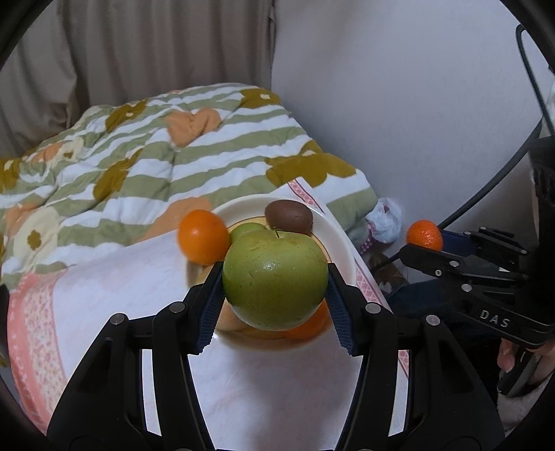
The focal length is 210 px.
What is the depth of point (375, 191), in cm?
74.0
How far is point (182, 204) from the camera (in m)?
0.479
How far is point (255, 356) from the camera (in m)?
0.193
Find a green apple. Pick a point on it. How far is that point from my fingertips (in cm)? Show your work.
Where the fingertips would meet: at (275, 267), depth ≈ 13.1 cm
Green apple: at (274, 276), depth ≈ 8.0 cm
Ahead = object depth - fingertip depth = 8.0 - 13.1 = -5.1 cm
Right of the fingertips ≈ 0.0 cm
Down from the fingertips ≈ -1.0 cm
Total distance = √(ahead² + right² + down²) = √((-5.1)² + 0.0² + (-1.0)²) = 5.2 cm
